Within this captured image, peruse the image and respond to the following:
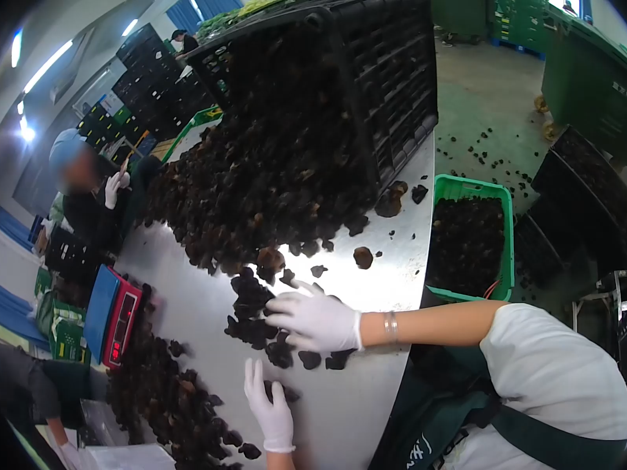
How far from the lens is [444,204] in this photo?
1.086 metres

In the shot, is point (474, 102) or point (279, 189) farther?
point (474, 102)

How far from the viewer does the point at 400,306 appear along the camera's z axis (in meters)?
0.370

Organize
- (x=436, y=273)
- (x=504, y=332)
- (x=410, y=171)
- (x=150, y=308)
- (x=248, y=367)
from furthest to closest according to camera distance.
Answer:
(x=436, y=273) → (x=150, y=308) → (x=410, y=171) → (x=248, y=367) → (x=504, y=332)

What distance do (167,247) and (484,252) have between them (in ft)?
4.134

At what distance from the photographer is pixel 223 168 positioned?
0.533 m

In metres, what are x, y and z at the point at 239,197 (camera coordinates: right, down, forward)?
(-0.160, -0.082, 0.503)

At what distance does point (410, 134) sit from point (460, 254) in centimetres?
74.0

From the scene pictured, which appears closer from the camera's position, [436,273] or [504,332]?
[504,332]

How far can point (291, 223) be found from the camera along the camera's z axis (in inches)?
18.98

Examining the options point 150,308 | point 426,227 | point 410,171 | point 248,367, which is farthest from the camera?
point 150,308

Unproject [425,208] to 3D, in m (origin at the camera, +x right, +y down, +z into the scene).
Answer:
(0.219, -0.053, 0.435)

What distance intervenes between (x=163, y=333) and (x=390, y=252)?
598mm

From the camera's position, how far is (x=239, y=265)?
507 millimetres

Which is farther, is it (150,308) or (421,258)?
(150,308)

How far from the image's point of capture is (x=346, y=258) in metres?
0.447

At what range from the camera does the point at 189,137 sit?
98.4 centimetres

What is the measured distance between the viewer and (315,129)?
1.512 ft

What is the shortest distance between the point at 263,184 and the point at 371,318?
352 millimetres

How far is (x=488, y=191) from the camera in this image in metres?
0.965

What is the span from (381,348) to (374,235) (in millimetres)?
211

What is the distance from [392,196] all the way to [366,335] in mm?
285

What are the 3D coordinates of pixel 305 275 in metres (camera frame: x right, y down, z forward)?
(-0.014, 0.076, 0.453)
